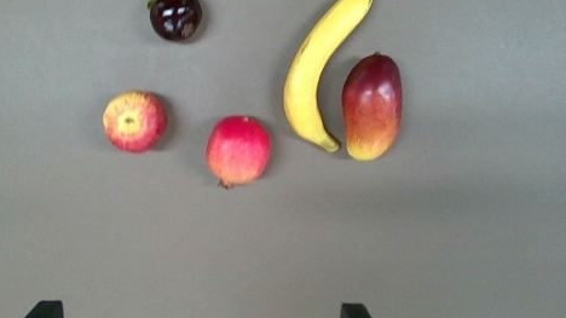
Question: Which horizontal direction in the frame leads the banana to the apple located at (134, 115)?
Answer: left

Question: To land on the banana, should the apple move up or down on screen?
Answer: up

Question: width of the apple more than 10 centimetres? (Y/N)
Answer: N

